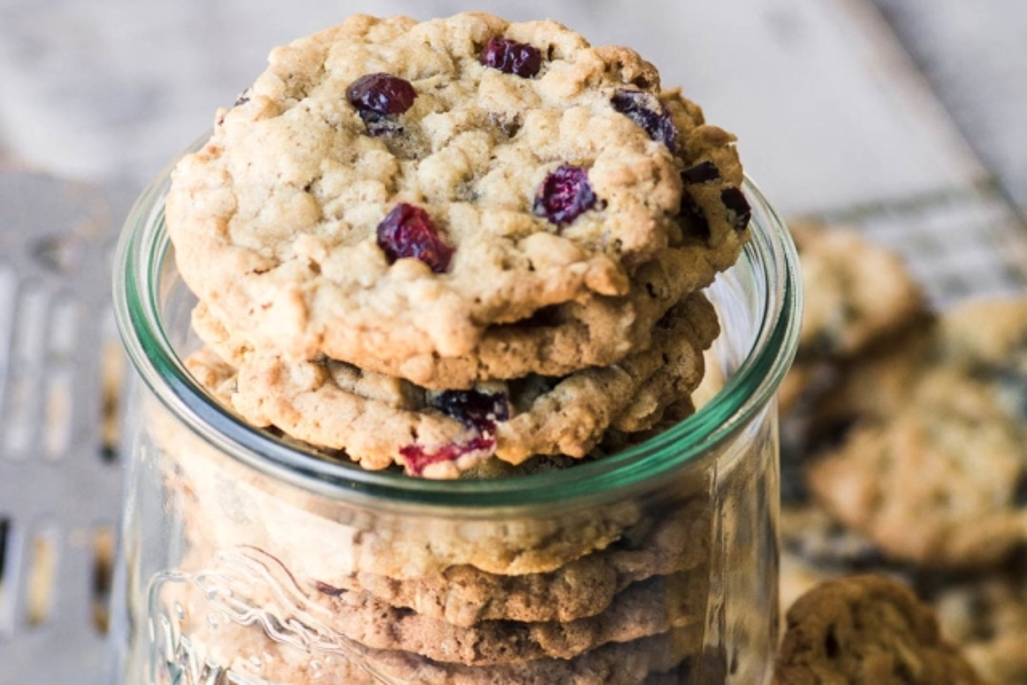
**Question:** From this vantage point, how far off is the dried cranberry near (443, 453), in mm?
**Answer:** 262 millimeters

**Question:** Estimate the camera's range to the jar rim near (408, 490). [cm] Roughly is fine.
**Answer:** 26 centimeters

